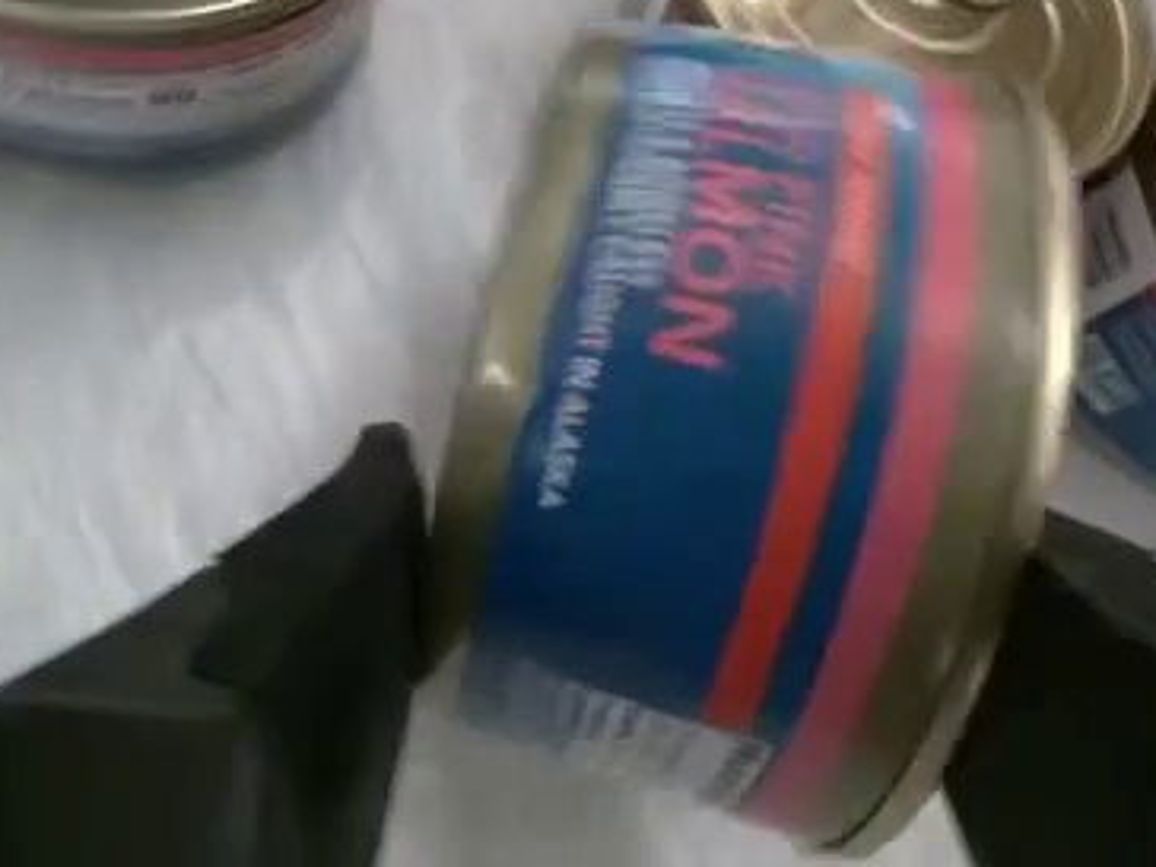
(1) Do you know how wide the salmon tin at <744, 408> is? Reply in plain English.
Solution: I'd say 0.046 m.
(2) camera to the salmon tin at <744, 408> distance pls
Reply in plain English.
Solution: The salmon tin at <744, 408> sits about 0.082 m away.
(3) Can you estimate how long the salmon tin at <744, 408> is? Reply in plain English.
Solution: It comes to about 0.072 m.
